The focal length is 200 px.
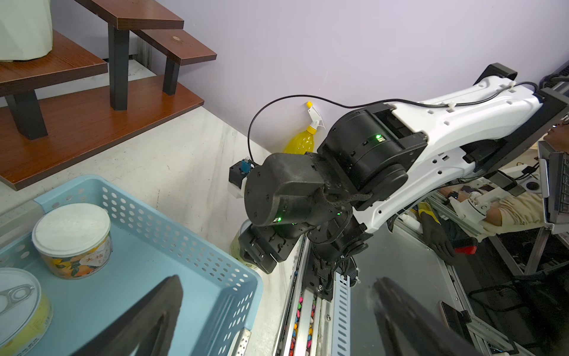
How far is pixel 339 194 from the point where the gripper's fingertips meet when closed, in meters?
0.139

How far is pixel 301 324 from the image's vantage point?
1.215 ft

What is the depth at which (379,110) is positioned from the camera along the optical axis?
0.720 ft

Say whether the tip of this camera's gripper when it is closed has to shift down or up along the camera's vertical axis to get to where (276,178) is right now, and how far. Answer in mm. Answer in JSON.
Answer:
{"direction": "up", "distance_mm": 48}

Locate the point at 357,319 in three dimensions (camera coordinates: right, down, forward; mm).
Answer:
(167, 291, 431)

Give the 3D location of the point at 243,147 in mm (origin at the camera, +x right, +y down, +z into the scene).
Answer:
(-113, -81, 628)

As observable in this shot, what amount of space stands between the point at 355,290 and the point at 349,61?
0.550 m

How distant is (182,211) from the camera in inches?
15.79

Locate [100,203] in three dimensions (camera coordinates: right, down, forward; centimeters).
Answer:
(-27.8, 4.0, 30.9)

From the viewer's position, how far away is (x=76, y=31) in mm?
488

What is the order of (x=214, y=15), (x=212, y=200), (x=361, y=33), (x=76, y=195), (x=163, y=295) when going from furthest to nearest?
1. (x=214, y=15)
2. (x=361, y=33)
3. (x=212, y=200)
4. (x=76, y=195)
5. (x=163, y=295)

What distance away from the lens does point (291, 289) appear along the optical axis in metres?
0.405

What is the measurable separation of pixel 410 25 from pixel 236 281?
64.5 centimetres

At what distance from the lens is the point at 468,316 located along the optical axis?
58.1cm

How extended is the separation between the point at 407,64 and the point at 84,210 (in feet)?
2.324

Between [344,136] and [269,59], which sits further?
[269,59]

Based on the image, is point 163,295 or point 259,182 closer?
point 163,295

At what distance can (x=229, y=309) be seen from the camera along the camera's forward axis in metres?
0.326

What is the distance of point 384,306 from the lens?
0.088 metres

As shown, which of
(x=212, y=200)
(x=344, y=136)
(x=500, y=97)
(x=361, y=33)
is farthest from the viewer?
(x=361, y=33)

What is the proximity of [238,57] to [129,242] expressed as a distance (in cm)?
53.6

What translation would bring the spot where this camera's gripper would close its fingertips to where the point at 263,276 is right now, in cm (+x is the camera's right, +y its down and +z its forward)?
(-3.3, 13.7, 29.9)

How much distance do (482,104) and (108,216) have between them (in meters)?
0.493

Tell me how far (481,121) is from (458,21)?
0.393 meters

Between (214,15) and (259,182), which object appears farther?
(214,15)

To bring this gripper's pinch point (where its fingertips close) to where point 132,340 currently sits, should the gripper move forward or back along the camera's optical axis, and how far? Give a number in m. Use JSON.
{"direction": "back", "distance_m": 0.029}

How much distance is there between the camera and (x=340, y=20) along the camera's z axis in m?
0.503
